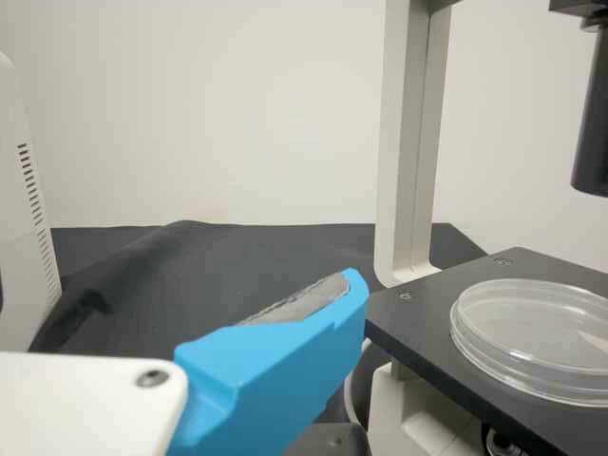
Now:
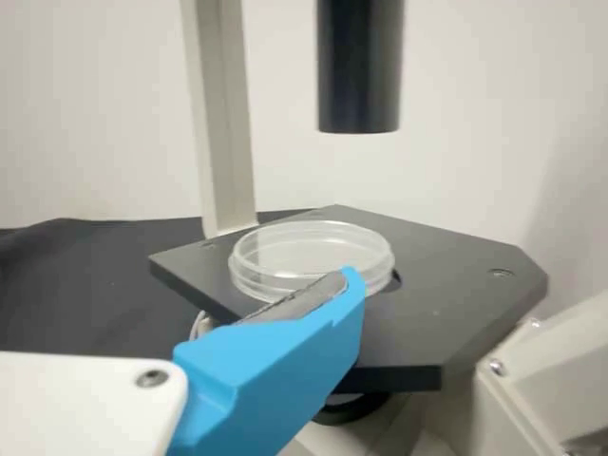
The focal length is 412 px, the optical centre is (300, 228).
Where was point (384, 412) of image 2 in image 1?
out of view
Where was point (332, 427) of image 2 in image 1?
out of view
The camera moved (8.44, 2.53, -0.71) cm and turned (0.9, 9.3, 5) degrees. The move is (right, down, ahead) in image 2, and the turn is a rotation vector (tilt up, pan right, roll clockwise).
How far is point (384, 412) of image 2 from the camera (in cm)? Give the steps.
Match in image 1: out of view, so can't triangulate
Depth by eye ≈ 25.3 cm
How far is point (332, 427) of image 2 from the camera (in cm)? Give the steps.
Match in image 1: out of view, so can't triangulate
Depth by eye ≈ 24.8 cm
